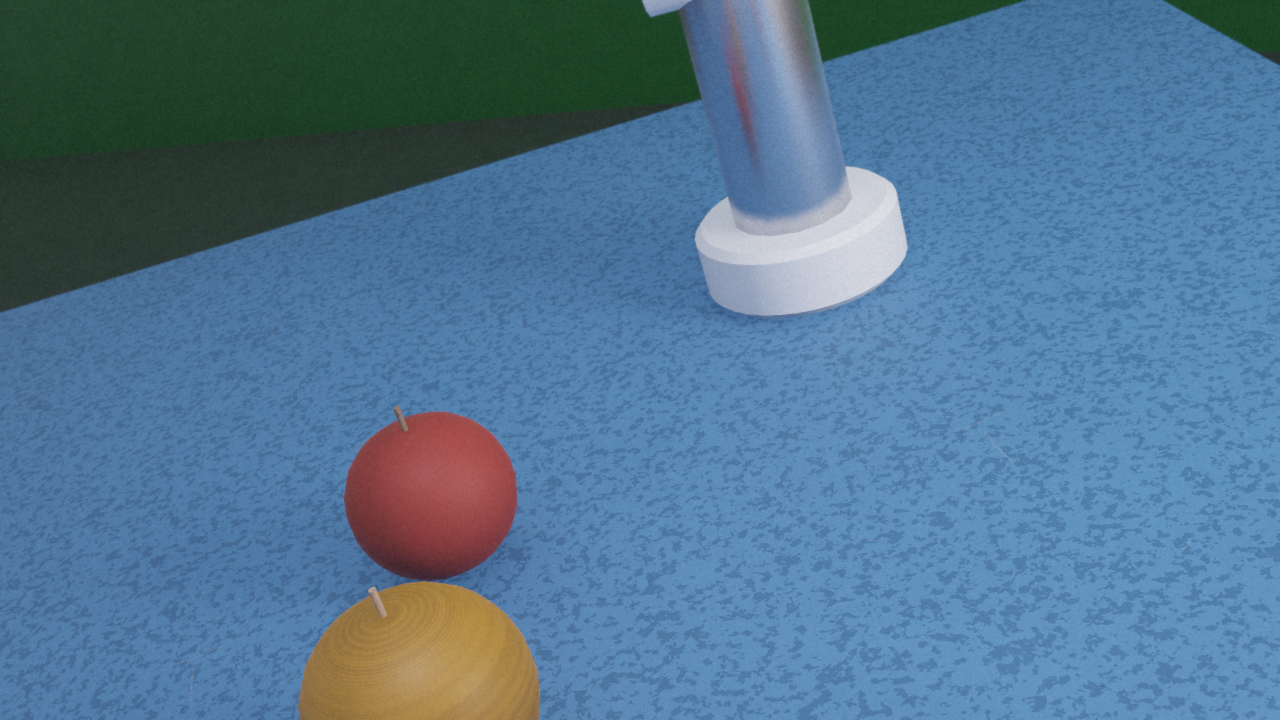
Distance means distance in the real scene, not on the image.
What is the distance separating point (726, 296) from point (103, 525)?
0.314 meters

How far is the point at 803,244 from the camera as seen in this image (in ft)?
2.299

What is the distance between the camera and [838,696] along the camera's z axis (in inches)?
19.21

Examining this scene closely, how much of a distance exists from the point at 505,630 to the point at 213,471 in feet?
1.026

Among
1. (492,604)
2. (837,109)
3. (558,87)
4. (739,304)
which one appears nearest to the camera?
(492,604)

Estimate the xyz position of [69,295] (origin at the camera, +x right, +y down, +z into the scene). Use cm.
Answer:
(-38.0, -4.3, 102.1)

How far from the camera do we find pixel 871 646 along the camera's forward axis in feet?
1.654

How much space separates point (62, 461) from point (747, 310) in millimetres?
367

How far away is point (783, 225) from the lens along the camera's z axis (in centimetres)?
71.4

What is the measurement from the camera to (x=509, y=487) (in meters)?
0.592

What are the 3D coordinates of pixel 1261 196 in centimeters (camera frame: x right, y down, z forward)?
(28.3, -7.4, 69.7)

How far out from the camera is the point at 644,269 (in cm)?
81.0

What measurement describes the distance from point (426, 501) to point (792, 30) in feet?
0.881

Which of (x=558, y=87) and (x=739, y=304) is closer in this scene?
(x=739, y=304)

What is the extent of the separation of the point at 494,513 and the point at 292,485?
163 millimetres

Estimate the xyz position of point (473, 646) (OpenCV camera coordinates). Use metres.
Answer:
(-0.050, 0.087, 0.463)

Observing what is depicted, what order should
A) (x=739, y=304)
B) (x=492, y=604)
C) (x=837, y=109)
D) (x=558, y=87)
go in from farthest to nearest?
(x=558, y=87) > (x=837, y=109) > (x=739, y=304) > (x=492, y=604)

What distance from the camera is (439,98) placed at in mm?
3236

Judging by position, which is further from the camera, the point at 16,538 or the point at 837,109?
the point at 837,109

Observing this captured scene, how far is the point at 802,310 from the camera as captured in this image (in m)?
0.711

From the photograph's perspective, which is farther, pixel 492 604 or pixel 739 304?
pixel 739 304

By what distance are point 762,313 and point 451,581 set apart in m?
0.206

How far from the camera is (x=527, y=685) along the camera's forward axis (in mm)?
474
